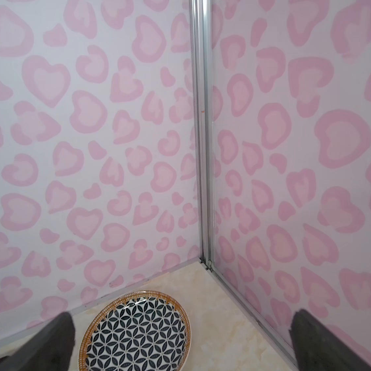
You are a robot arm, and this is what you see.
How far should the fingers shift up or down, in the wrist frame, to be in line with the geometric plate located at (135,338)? down 33.3 cm
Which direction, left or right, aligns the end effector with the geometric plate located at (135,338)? left
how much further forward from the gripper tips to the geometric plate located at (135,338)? approx. 20.8 cm
